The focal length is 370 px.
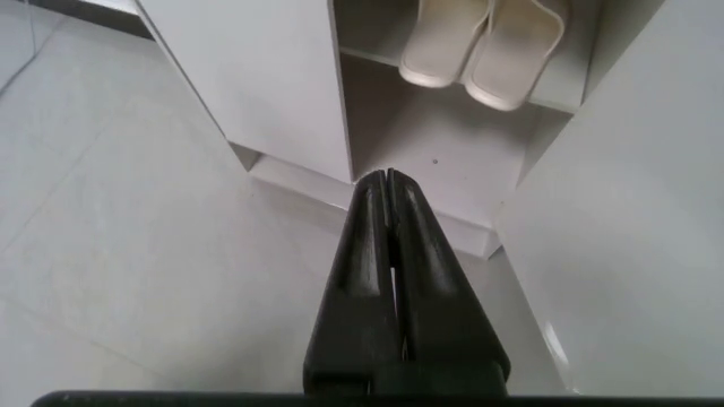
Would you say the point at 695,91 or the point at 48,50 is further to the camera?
the point at 48,50

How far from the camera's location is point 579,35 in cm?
52.1

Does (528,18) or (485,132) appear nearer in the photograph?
(528,18)

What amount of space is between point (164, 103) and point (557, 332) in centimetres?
106.7

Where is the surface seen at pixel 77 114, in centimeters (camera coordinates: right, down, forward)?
(-79.0, -23.8, 103.6)

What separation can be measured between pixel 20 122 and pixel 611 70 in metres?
1.37

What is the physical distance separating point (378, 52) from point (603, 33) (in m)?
0.29

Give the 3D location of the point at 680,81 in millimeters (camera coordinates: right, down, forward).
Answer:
(236, -87, 276)

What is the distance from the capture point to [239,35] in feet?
1.52

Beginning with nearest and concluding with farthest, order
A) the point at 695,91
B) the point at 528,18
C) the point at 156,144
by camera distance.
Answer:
the point at 695,91, the point at 528,18, the point at 156,144

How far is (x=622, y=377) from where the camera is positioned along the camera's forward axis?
1.326ft

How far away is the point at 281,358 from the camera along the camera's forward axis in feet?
2.46

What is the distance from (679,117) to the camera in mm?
280

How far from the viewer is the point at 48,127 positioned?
1.02m

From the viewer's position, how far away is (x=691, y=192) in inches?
11.08

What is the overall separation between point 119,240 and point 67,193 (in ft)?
0.69

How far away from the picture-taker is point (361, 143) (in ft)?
2.44

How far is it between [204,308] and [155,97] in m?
0.62

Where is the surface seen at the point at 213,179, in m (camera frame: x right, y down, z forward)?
(-0.368, -0.053, 0.929)

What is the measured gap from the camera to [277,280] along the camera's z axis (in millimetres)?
817

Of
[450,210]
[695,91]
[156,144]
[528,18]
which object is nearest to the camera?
[695,91]

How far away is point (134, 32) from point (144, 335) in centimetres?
88.1

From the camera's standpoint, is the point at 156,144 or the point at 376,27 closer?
the point at 376,27
